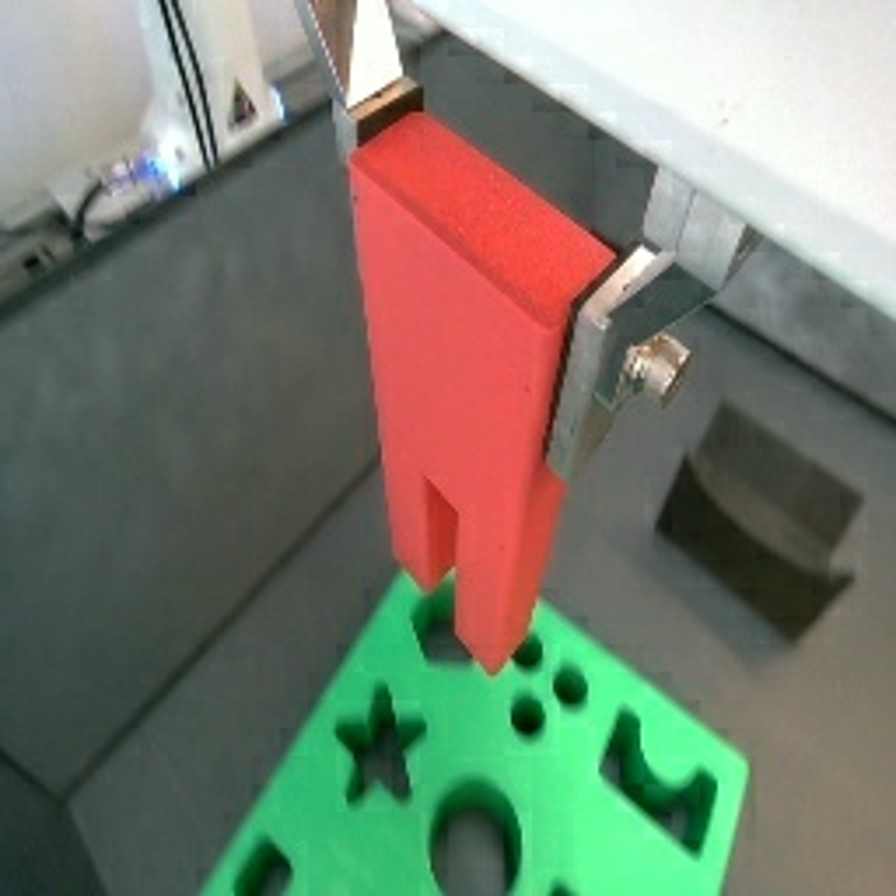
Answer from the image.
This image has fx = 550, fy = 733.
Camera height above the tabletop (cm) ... 39.0
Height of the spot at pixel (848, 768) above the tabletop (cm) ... 0.0
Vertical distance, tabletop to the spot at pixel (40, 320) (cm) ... 15.8
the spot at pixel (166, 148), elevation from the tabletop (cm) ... 9.0
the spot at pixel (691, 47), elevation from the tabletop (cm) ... 36.1
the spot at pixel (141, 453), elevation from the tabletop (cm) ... 9.0
